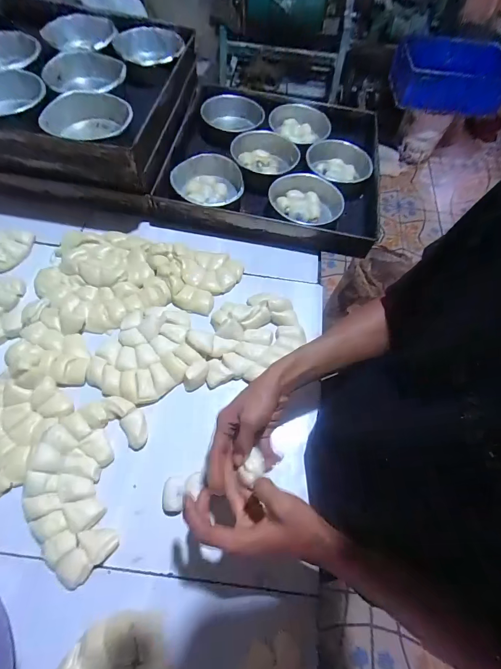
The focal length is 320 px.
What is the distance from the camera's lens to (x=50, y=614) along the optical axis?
0.39 metres

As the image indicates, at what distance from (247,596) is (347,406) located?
278 millimetres

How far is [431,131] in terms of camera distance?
7.057 ft

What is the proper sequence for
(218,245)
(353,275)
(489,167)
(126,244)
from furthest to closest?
(489,167), (353,275), (218,245), (126,244)

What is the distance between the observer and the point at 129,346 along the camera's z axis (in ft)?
1.78

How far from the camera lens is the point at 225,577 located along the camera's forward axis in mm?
424

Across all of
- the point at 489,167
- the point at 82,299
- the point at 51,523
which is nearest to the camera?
the point at 51,523

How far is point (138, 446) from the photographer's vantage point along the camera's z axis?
48.3cm

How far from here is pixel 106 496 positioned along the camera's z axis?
44.9 cm

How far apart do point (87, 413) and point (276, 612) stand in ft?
1.22

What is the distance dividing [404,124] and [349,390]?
7.724ft

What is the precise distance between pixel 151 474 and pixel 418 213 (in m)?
2.24

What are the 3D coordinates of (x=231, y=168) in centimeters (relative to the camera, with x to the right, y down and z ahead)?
(-4.3, -37.2, 72.4)

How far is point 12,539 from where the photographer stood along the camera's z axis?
0.43m

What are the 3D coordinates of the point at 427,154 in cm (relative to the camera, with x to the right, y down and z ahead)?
(120.2, -121.7, 218.2)

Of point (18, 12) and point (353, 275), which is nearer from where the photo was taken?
point (18, 12)

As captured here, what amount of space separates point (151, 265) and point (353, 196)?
1.622 ft

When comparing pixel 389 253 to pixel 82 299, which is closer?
pixel 82 299

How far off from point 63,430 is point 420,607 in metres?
0.49

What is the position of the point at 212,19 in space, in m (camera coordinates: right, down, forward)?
(-0.253, -2.084, 2.126)

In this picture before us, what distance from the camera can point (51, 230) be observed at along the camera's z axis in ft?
2.17

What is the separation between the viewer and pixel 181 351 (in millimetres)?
541

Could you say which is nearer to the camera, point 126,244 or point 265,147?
point 126,244
